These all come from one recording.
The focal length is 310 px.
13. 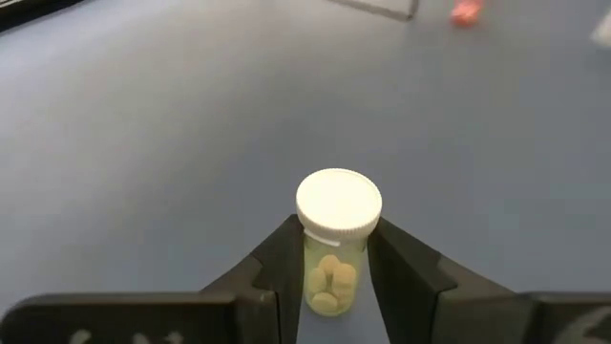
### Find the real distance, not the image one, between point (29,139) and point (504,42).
15 inches

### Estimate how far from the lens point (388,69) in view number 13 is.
10 inches

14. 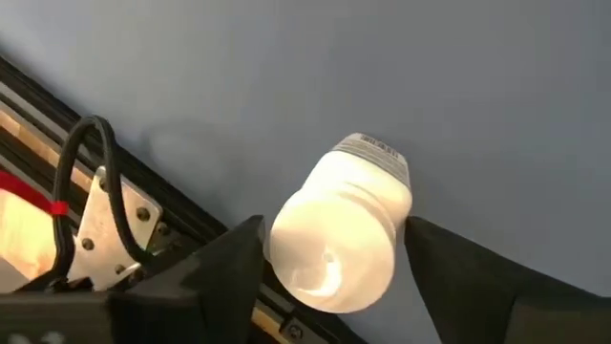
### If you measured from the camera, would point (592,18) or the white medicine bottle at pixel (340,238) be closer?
The white medicine bottle at pixel (340,238)

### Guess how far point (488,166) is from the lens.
6 inches

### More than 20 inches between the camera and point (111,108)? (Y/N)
N

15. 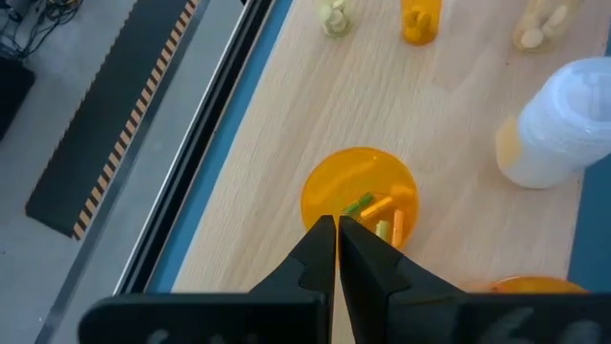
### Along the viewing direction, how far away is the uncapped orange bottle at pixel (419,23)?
7 inches

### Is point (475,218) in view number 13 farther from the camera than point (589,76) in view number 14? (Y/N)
Y

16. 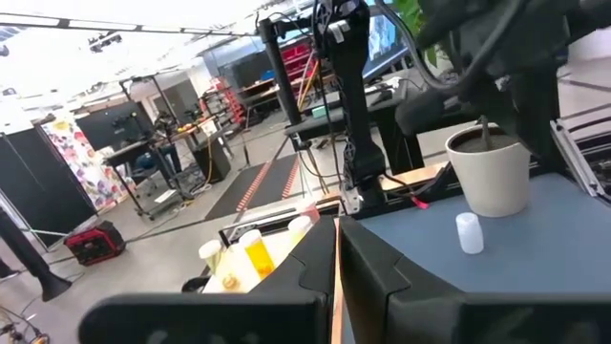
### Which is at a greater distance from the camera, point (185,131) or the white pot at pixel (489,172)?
Point (185,131)

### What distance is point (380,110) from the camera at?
40 inches

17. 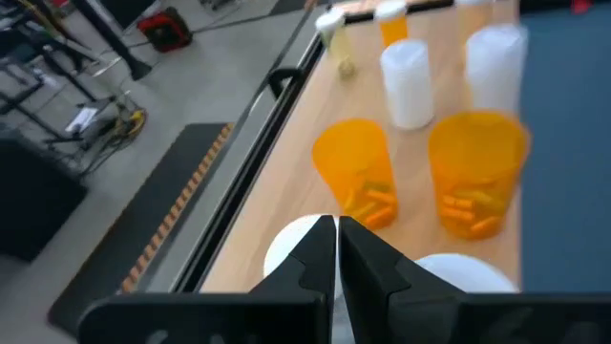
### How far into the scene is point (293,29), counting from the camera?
108 inches

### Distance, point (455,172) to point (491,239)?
2 inches

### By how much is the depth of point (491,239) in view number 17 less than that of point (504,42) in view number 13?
4 inches

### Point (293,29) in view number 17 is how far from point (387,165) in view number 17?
113 inches

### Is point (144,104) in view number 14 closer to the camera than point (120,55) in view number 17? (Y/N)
Y

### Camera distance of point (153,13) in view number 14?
6 inches

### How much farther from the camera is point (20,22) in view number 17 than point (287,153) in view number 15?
84 inches

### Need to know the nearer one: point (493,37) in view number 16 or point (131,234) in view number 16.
Point (493,37) in view number 16

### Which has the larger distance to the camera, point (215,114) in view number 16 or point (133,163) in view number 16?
Point (215,114) in view number 16

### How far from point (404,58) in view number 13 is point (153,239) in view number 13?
9 inches

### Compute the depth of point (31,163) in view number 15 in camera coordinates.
69 inches

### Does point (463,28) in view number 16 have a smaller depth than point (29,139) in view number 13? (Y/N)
N

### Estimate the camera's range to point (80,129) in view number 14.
7 inches

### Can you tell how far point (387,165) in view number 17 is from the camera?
7 inches

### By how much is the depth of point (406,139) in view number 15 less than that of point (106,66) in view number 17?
135 inches

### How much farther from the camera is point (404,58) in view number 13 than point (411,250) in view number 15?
4 inches

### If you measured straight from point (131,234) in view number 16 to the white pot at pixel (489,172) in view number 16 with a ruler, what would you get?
164 inches

